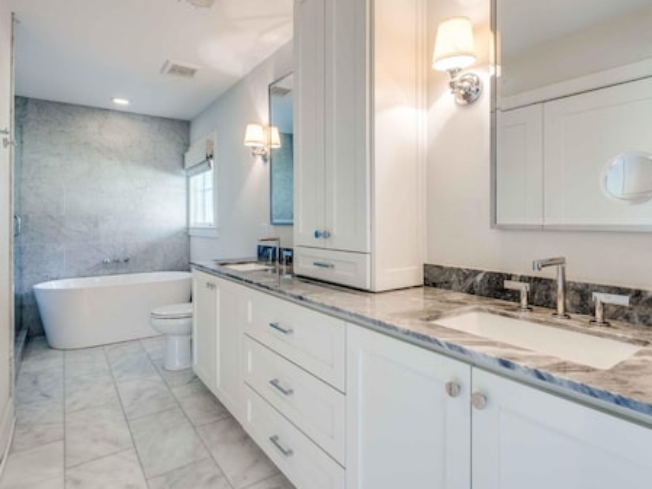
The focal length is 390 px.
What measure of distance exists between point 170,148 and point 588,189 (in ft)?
15.1

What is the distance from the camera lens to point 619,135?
3.99 feet

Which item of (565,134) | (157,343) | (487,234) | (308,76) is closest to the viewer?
(565,134)

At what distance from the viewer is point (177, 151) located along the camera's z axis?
4829 mm

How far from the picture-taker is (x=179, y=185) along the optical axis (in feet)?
16.0

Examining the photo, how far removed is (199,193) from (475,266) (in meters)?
3.77

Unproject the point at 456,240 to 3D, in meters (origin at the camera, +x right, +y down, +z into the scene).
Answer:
(0.57, -0.02, 1.72)

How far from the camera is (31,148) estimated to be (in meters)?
3.98

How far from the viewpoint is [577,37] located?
4.30ft

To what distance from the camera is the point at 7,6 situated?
2.16m

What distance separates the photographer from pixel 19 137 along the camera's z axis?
12.8 ft

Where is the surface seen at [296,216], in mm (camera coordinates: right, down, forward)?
(-165, -158, 2142)

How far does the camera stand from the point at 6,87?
214cm

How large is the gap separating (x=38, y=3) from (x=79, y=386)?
2558 millimetres

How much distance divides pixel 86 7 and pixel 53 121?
235 centimetres

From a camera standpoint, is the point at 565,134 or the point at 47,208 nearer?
the point at 565,134

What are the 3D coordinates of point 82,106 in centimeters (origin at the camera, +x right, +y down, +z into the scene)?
(-278, -158, 423)

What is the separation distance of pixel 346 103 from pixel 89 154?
3.80 meters

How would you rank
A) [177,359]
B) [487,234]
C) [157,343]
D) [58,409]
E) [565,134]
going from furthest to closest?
[157,343]
[177,359]
[58,409]
[487,234]
[565,134]

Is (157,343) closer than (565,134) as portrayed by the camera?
No

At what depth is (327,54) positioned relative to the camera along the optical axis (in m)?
1.85

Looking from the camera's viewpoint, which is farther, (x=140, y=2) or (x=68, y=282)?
(x=68, y=282)

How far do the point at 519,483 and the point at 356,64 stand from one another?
1571mm
